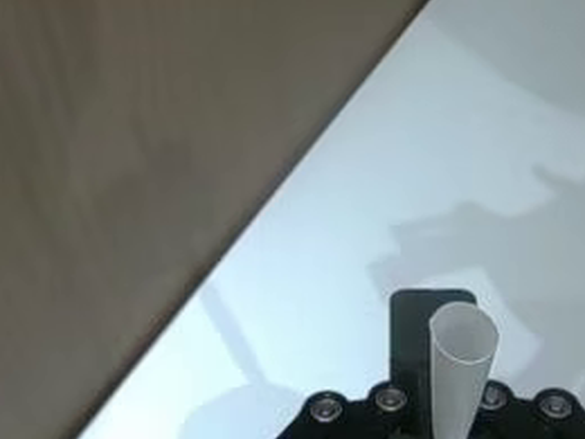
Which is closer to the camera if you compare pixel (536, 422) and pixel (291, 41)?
Pixel (536, 422).

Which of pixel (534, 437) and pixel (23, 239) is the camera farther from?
Pixel (23, 239).

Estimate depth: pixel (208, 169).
511 mm.

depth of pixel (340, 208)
568 mm.

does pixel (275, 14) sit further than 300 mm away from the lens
Yes.

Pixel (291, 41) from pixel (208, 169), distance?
99 mm.

